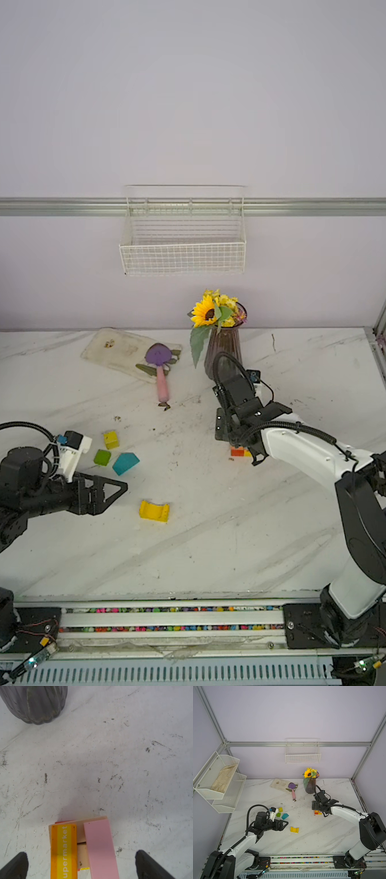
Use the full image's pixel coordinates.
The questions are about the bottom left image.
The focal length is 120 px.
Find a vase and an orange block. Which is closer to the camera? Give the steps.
Vase: pixel (33, 702), depth: about 17.2 cm
Orange block: pixel (64, 854), depth: about 13.1 cm
Comparison: 13.1 < 17.2
Answer: orange block
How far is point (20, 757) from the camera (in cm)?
19.5
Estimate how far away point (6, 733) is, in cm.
20.1
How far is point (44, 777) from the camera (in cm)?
18.9
